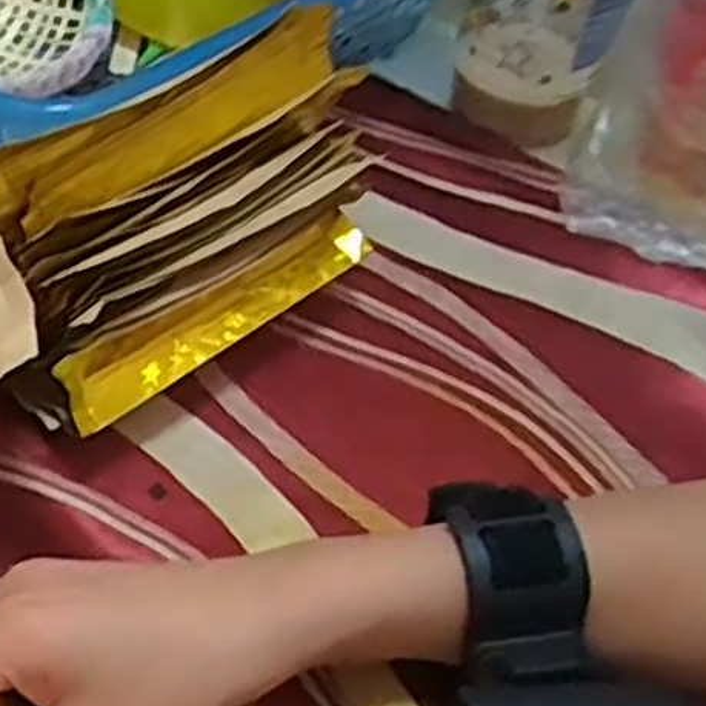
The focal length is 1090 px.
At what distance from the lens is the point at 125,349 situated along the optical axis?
15.22 inches

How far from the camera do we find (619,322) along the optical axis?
47.9cm

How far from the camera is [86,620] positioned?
0.957 feet

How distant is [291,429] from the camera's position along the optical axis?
41.7 cm

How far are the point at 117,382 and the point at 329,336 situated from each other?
0.106m

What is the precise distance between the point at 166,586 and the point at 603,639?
13.9 centimetres

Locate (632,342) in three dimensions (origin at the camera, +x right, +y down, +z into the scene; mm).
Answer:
(114, -3, 477)

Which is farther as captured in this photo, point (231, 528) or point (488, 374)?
point (488, 374)

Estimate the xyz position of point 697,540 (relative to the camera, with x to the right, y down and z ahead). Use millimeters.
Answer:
(102, 57, 344)

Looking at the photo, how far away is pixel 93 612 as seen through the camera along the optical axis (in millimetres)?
293

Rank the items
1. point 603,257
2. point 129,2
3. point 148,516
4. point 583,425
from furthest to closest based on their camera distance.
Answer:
point 129,2 > point 603,257 > point 583,425 > point 148,516

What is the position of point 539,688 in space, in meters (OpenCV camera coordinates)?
(0.052, 0.095, 0.315)

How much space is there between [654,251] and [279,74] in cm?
18.0

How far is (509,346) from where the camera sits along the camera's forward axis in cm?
46.3

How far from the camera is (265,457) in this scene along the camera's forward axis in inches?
16.00

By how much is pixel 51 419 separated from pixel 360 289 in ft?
0.493

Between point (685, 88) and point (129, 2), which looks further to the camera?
point (129, 2)

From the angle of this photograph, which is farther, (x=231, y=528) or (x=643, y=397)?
(x=643, y=397)

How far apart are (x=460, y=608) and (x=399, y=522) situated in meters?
0.076

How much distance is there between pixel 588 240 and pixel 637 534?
0.634ft

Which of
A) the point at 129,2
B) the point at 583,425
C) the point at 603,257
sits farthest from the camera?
the point at 129,2

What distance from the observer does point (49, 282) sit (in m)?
0.359

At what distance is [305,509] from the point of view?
391 mm
